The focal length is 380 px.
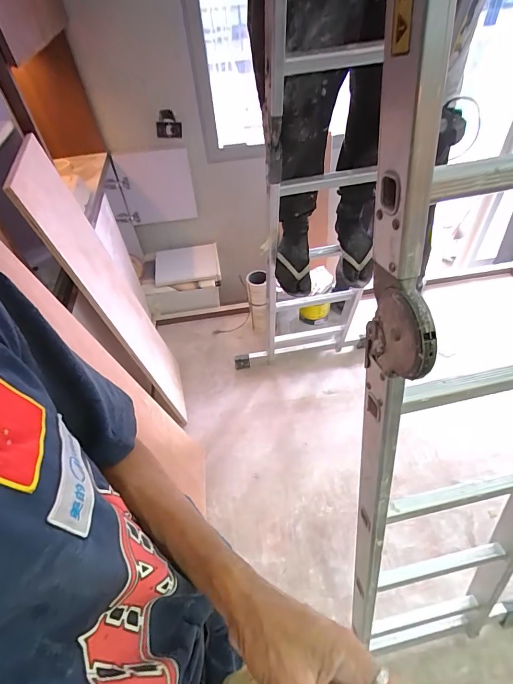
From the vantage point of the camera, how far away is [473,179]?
0.334m

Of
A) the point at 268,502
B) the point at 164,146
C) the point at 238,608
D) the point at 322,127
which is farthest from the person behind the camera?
the point at 164,146

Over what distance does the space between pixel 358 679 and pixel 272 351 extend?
1524mm

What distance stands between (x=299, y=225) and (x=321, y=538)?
41.15 inches

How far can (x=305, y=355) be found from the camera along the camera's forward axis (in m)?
1.853

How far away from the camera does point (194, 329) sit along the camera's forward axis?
2.168m

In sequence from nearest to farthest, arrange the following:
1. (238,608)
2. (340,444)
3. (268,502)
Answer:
(238,608) < (268,502) < (340,444)

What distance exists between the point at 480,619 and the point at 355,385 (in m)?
0.900

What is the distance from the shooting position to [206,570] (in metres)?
0.300

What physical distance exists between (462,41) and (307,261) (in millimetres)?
761

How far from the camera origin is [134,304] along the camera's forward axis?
4.855 ft

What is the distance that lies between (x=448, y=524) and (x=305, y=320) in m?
1.141

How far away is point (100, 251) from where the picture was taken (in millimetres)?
1215

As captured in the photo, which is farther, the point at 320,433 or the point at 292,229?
the point at 320,433

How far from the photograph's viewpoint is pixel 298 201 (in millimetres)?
1025

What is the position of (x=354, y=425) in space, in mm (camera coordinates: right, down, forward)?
(410, 351, 1581)

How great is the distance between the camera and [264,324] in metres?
2.056

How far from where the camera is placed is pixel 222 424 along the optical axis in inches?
63.98

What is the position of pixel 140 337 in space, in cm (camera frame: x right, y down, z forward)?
(-45.3, -1.6, 146.7)

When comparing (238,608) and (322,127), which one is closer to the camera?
(238,608)

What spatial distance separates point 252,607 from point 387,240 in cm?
32.6

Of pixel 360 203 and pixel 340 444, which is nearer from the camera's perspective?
pixel 360 203

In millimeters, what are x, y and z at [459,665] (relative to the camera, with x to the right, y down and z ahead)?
(563, 896, 1042)
